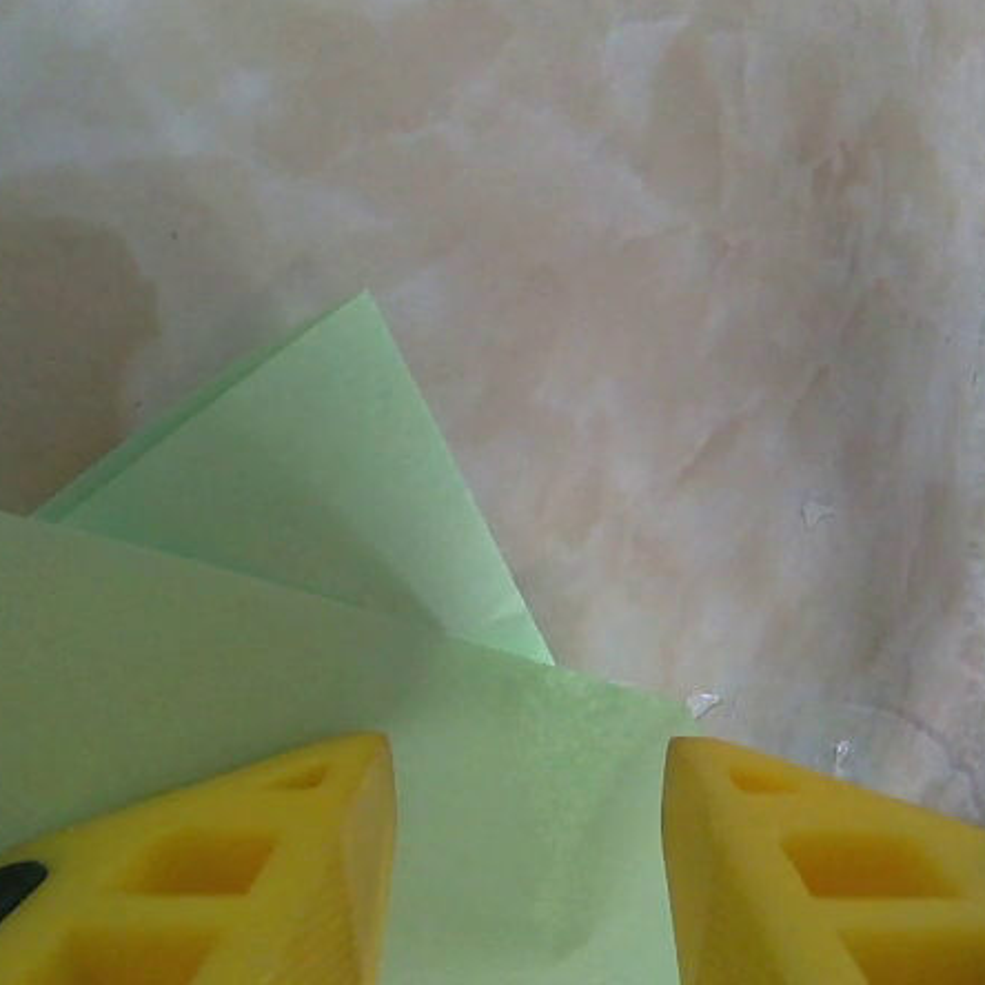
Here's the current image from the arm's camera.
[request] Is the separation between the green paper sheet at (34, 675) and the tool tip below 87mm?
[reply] yep
